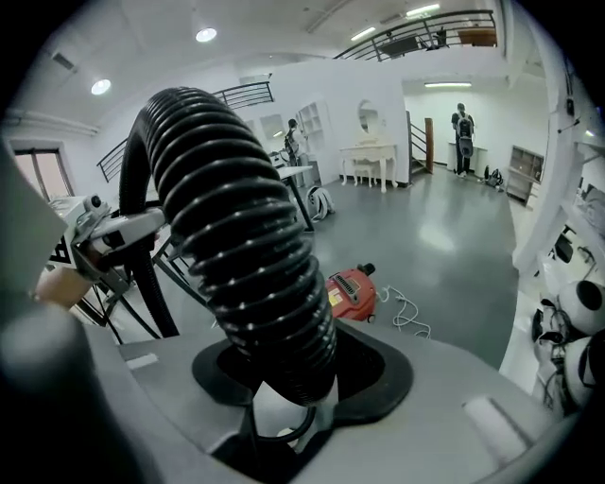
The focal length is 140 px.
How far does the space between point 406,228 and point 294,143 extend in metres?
2.96

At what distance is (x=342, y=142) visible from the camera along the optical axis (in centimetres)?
272.8

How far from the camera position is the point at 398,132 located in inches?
68.03

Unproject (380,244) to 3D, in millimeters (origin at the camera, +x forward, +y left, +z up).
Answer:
(1290, -755, 3)

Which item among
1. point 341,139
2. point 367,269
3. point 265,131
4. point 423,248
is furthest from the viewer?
point 265,131

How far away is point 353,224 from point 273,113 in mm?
4983

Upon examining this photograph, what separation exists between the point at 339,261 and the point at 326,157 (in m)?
2.87

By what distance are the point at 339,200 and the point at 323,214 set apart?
0.64 meters

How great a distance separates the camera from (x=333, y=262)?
128.2 cm

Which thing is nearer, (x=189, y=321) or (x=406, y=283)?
(x=406, y=283)

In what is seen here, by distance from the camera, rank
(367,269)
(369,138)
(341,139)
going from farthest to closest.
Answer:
(341,139) → (369,138) → (367,269)

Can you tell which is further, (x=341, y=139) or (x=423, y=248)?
(x=341, y=139)

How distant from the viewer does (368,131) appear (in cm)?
212.2

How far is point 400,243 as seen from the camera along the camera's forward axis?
122.2 centimetres

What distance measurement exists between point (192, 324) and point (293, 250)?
1677mm

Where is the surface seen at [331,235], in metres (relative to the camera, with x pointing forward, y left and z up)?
(1.610, -0.328, 0.100)

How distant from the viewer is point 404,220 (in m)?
1.48

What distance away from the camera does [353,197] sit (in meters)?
2.33

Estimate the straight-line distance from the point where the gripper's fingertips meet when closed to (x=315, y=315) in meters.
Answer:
0.05

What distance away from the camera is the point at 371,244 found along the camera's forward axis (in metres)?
1.32

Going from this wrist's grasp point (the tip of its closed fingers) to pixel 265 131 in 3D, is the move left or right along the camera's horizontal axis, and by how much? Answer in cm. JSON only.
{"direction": "left", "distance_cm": 126.0}

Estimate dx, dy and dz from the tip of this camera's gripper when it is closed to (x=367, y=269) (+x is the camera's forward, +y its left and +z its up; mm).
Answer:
(542, -317, -68)

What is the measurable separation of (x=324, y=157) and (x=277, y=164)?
150.6 cm

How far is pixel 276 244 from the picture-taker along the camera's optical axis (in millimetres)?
61

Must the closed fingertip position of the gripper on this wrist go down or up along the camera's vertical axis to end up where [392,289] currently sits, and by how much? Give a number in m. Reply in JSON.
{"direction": "down", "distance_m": 0.269}

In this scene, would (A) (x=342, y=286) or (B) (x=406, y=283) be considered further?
(B) (x=406, y=283)

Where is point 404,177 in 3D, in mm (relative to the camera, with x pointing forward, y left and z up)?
(2091, -1798, 1195)
